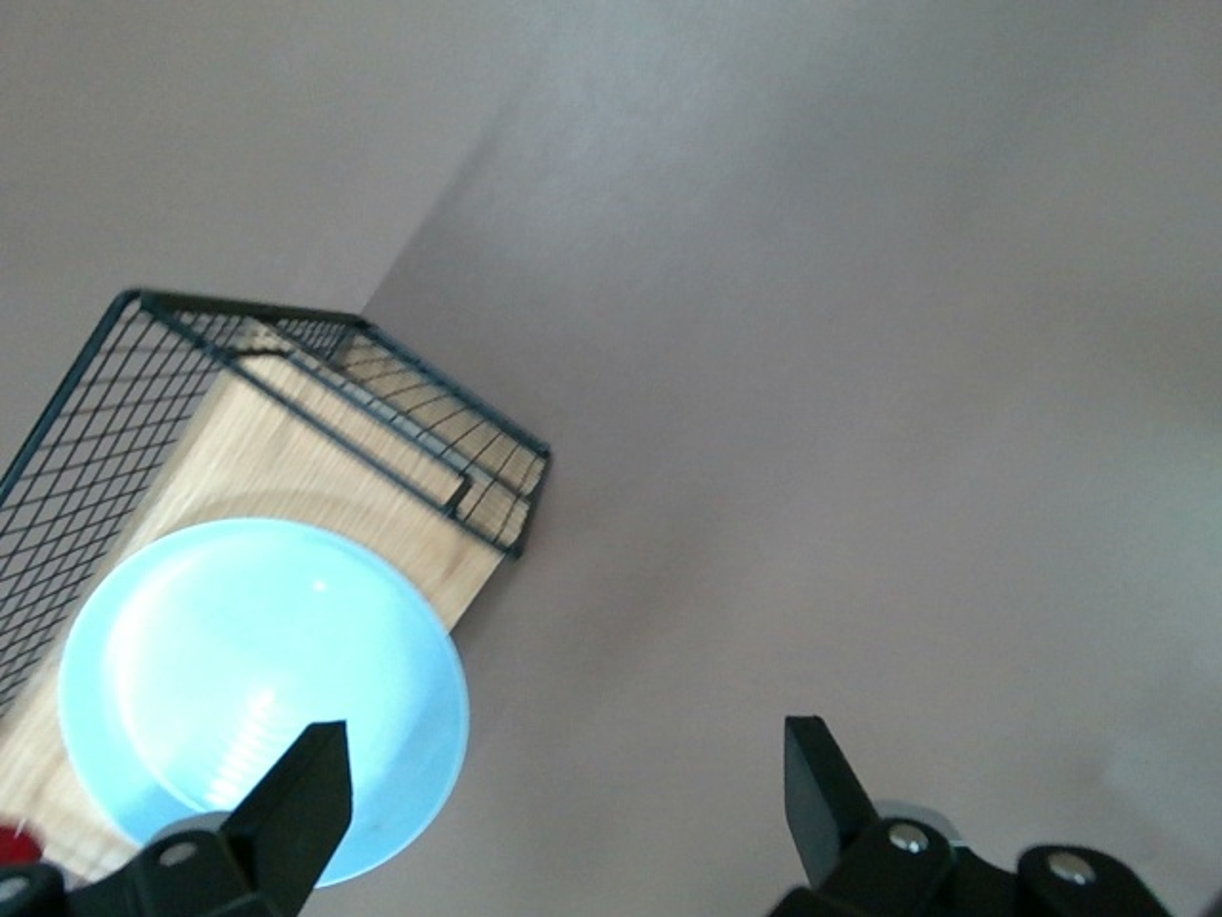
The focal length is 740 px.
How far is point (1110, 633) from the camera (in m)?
0.546
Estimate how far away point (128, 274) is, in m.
0.474
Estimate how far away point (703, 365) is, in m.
0.498
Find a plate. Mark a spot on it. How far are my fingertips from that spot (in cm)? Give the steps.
Where the fingertips would meet: pixel (567, 730), depth ≈ 16.4 cm
Plate: pixel (230, 671), depth ≈ 34.6 cm
Forward = object depth - fingertip depth = 34.6 - 16.4 = 18.2 cm
Right of the fingertips ≈ -17.1 cm
Down from the fingertips ≈ 3.9 cm
Total distance = sqrt(forward^2 + right^2 + down^2) = sqrt(18.2^2 + (-17.1)^2 + 3.9^2) = 25.3 cm
